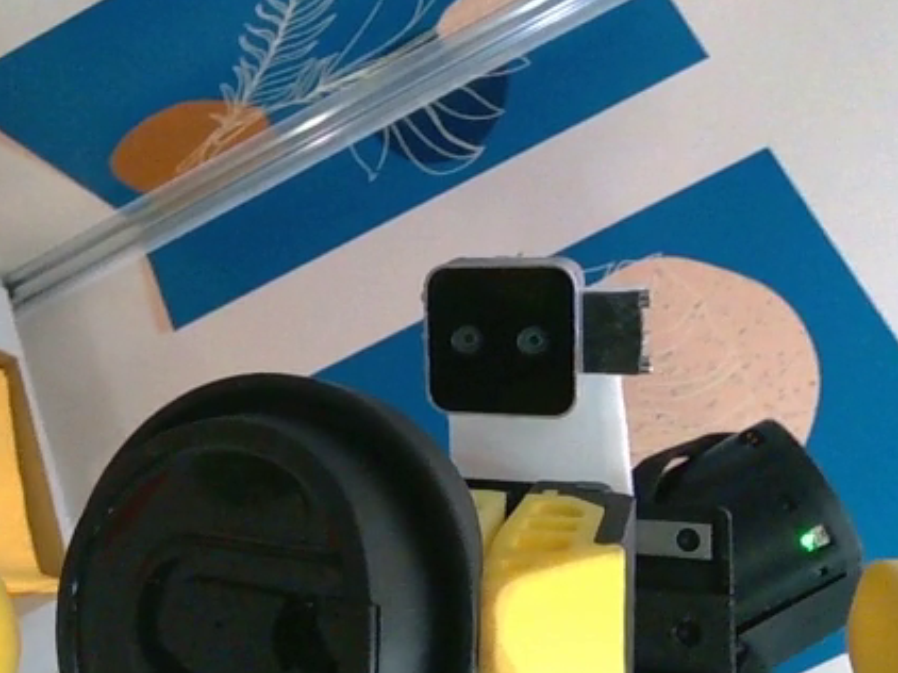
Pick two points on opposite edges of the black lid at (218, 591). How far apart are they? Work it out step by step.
Real size ≈ 7.1 cm
Edge pixels: (60, 591), (475, 591)
Apparent size = 475 - 60 = 415 px
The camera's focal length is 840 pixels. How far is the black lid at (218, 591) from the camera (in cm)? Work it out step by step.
Distance = focal length * real size / apparent size = 840 * 7.1 / 415 = 14.4 cm
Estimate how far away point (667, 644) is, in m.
0.208
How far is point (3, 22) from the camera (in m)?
0.624
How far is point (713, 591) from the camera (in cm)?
21.2
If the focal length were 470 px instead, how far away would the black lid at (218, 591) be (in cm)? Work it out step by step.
Distance = focal length * real size / apparent size = 470 * 7.1 / 415 = 8.0 cm
